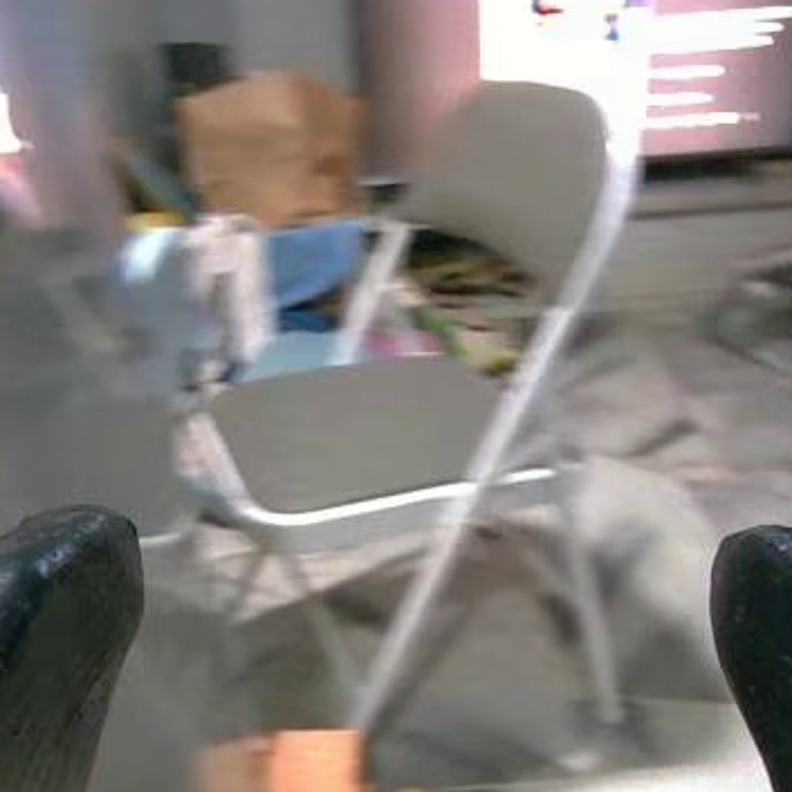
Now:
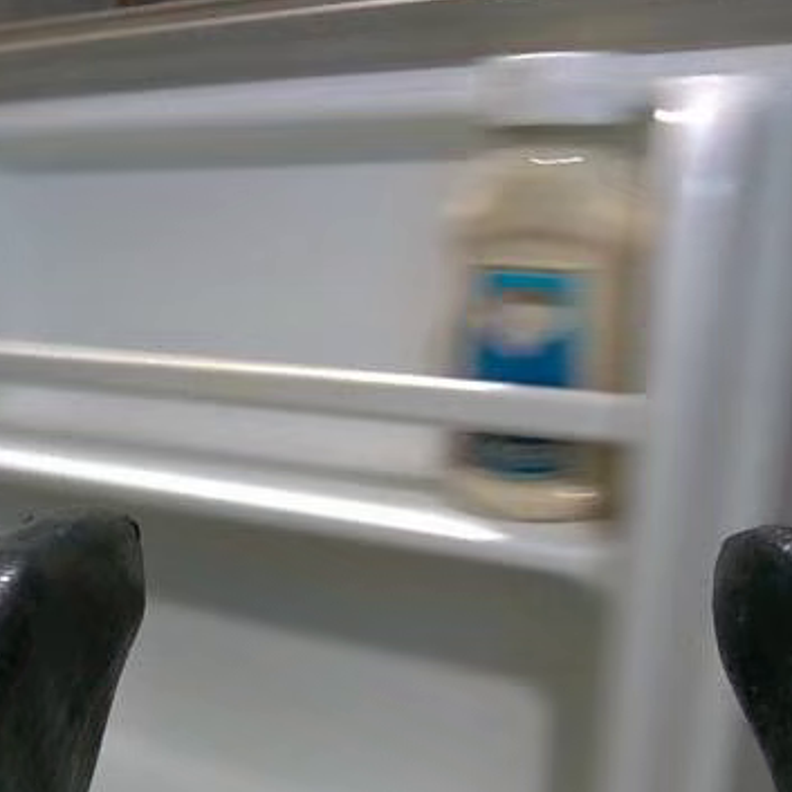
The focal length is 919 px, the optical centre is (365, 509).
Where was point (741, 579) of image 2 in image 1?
on the gripper
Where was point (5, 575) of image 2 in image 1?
on the gripper
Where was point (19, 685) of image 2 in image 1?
on the gripper
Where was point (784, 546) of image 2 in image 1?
on the gripper
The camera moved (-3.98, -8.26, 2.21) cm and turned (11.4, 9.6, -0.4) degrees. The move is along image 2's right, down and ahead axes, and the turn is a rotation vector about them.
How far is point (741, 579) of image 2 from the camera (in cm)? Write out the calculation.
In image 1: it moves with the camera, so can't triangulate
Depth by eye: about 10.0 cm
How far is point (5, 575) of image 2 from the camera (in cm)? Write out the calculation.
In image 1: it moves with the camera, so can't triangulate
Depth by eye: about 7.5 cm
